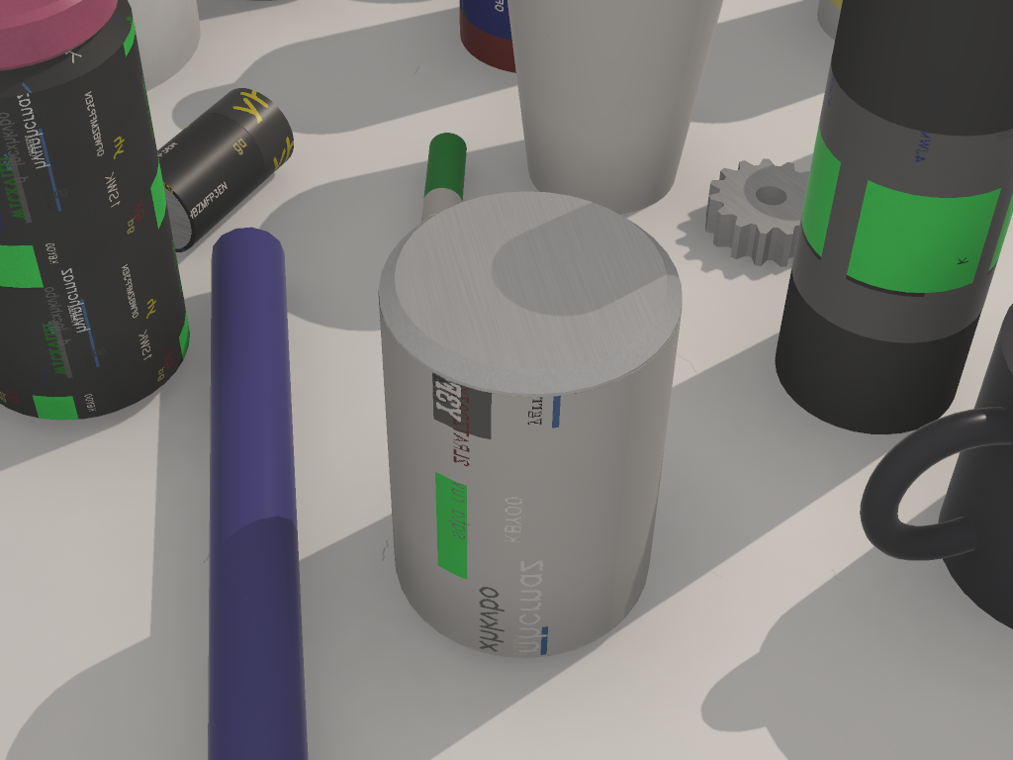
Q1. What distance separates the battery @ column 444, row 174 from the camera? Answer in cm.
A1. approx. 55.2 cm

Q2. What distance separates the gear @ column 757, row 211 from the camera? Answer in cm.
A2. approx. 53.8 cm

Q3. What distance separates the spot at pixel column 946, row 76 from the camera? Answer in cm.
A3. approx. 38.8 cm

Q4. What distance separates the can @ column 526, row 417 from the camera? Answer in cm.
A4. approx. 34.6 cm

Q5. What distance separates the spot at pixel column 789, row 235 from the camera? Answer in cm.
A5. approx. 52.9 cm

